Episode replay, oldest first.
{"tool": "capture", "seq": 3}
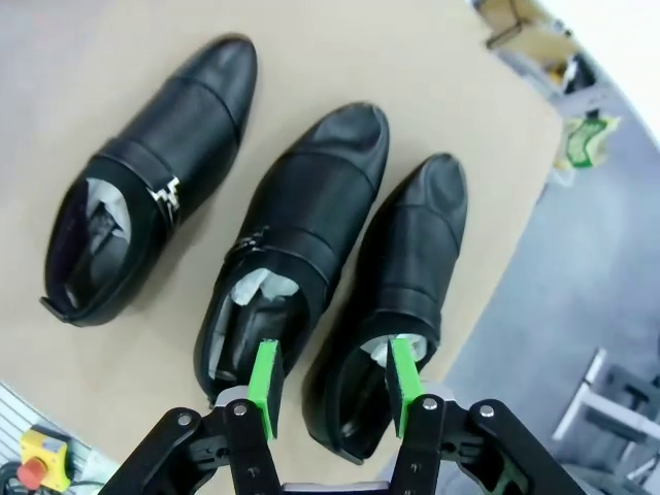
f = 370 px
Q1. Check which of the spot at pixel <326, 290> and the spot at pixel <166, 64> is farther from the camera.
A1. spot at pixel <166, 64>

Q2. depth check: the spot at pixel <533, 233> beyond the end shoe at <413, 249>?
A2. yes

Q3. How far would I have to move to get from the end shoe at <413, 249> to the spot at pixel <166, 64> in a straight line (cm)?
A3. 27.9

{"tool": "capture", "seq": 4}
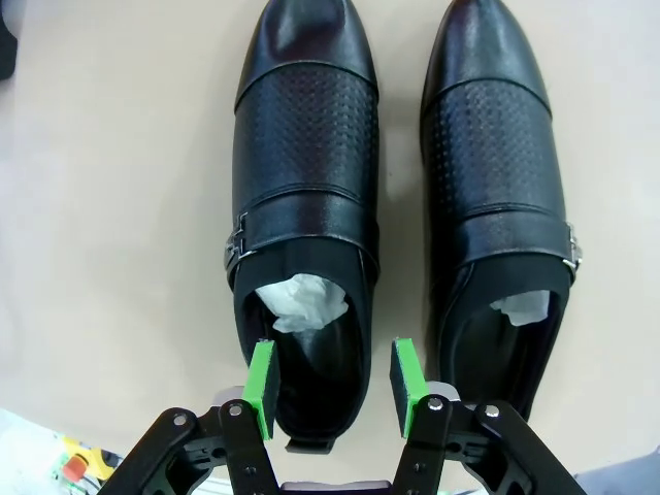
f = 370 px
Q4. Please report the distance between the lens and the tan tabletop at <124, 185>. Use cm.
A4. 24.9

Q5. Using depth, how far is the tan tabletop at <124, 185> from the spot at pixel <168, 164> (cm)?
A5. 4.3

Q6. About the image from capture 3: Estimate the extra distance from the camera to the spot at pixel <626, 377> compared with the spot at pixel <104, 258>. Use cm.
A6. 138.3

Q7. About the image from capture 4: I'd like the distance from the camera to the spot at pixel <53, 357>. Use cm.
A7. 30.6

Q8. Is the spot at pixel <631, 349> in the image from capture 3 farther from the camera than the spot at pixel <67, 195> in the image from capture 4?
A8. yes

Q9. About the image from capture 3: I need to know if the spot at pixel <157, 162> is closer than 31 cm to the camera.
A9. yes

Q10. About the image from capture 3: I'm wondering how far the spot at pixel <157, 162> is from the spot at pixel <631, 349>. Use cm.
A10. 242.4

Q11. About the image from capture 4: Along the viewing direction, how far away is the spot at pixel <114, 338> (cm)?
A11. 28.9

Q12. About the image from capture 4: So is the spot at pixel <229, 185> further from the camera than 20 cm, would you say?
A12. yes

